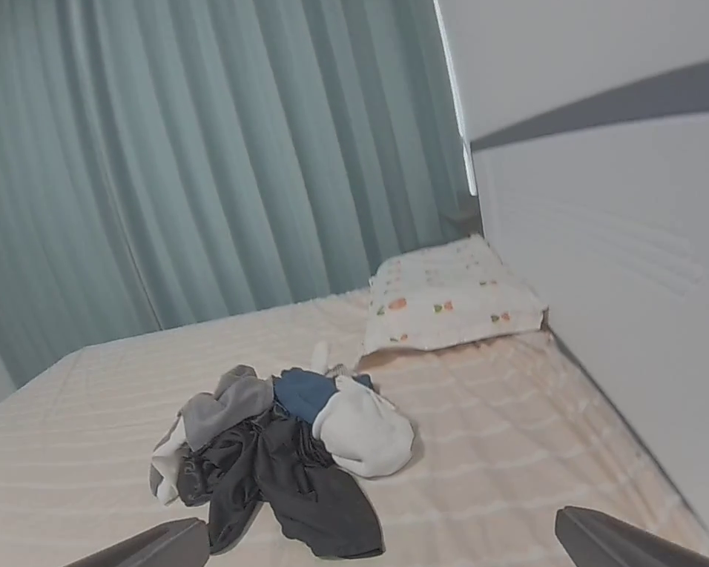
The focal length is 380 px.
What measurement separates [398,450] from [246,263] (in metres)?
1.512

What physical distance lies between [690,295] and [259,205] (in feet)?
5.595

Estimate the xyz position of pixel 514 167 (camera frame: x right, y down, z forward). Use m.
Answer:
(0.365, -0.274, 0.837)

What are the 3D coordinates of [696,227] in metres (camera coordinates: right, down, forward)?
(0.303, -0.059, 0.270)

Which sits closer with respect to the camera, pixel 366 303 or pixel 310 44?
pixel 366 303

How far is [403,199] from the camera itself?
1.746 m

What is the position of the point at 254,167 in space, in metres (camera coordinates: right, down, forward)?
(-0.457, -0.534, 1.729)

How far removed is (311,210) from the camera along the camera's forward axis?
1760 millimetres

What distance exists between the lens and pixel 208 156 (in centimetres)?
173.1

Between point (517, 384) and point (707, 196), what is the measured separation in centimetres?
47.7

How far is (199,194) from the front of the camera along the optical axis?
1788 millimetres

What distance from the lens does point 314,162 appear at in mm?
1698

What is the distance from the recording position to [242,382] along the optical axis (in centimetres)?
63.1

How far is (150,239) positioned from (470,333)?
1729mm

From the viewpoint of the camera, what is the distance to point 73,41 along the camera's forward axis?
1605 mm

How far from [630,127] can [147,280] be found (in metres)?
2.121

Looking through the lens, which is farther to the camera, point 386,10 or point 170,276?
point 170,276

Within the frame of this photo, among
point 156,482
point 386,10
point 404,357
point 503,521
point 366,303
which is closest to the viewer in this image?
point 503,521

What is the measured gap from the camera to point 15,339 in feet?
7.197

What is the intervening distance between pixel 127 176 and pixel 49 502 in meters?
1.651

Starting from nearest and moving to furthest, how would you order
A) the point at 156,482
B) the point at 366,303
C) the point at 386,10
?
the point at 156,482, the point at 366,303, the point at 386,10

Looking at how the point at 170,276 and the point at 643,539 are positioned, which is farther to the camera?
the point at 170,276

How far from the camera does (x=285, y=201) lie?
176.1cm
